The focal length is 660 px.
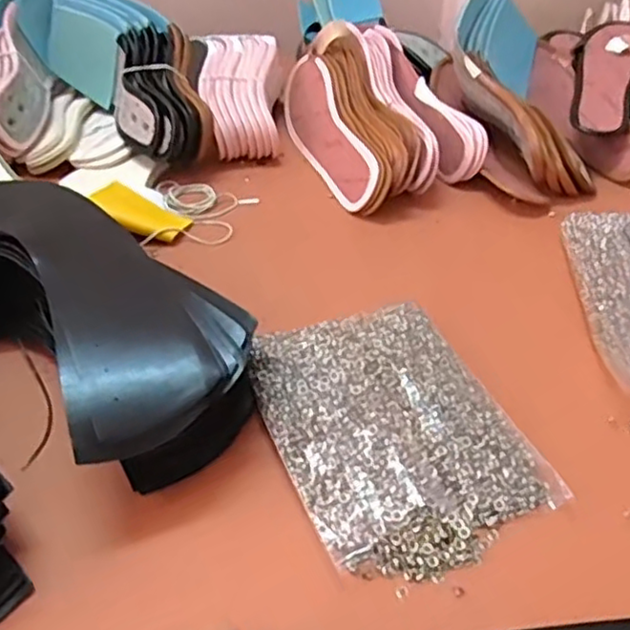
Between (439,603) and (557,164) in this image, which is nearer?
(439,603)

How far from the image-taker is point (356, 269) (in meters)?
0.53

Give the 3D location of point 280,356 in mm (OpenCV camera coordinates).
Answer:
(-22, 26, 416)

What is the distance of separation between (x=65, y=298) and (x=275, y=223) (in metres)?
0.24

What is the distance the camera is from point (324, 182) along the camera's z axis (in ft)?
2.06

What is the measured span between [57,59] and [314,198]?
343 mm

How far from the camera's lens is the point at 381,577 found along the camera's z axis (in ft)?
1.08

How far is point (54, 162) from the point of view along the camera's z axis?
645mm

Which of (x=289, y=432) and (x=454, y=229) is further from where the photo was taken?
(x=454, y=229)

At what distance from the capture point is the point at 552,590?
0.32 meters

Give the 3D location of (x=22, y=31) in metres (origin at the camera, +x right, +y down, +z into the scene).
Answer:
(-0.308, -0.299, 0.698)

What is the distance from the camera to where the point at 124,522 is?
1.178 feet

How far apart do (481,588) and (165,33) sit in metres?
0.61

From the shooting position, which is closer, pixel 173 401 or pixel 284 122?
pixel 173 401

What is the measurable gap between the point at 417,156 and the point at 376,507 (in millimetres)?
343

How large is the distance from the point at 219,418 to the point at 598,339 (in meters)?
0.27

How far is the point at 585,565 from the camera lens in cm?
33.5

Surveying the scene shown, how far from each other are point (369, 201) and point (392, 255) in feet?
0.20

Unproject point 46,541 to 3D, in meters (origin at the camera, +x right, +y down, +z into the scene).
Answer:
(-0.142, 0.120, 0.351)

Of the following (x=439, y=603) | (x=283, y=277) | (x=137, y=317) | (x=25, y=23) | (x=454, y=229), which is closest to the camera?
(x=439, y=603)

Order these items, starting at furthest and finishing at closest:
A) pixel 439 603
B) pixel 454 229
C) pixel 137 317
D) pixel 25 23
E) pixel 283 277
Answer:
pixel 25 23
pixel 454 229
pixel 283 277
pixel 137 317
pixel 439 603

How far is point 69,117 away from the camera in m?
0.69

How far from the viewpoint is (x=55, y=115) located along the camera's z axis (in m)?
0.69
